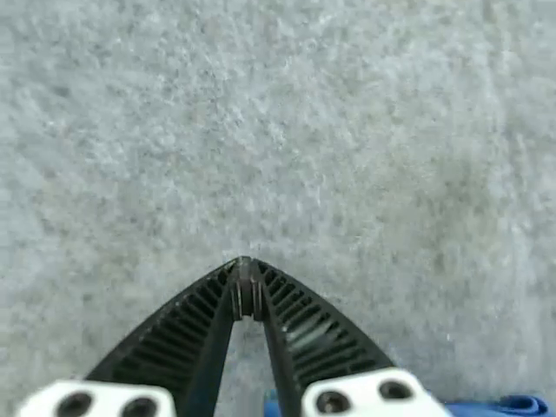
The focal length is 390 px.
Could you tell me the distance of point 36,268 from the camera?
0.129 meters

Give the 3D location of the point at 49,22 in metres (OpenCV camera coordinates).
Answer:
(-0.065, -0.053, 0.116)

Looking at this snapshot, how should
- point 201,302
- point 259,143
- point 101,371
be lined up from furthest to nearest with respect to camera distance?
point 259,143 → point 201,302 → point 101,371

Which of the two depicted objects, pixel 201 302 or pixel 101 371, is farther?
pixel 201 302

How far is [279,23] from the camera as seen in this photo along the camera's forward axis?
0.121m

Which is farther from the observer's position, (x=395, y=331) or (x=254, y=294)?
(x=395, y=331)

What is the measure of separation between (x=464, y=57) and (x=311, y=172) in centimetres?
6.1

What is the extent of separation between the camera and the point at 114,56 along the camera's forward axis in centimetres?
11.9

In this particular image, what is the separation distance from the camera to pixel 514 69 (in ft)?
0.425

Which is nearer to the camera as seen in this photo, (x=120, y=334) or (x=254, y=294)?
(x=254, y=294)

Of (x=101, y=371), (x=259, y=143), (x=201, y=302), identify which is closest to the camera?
(x=101, y=371)

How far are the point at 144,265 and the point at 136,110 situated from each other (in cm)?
5.0

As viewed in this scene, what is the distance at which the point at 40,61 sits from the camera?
0.386 feet

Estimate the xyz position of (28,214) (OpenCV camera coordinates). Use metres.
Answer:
(-0.076, 0.003, 0.126)

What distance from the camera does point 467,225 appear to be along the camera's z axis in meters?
0.139

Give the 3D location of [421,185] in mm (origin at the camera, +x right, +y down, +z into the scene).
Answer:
(52, -7, 135)

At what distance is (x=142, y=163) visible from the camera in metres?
0.126

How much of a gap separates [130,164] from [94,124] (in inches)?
0.63

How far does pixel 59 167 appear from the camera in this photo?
124 millimetres

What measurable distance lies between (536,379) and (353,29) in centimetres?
14.9

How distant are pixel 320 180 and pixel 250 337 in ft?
0.199

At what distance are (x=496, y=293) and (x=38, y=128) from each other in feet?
0.540

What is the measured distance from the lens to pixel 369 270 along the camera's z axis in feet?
0.457
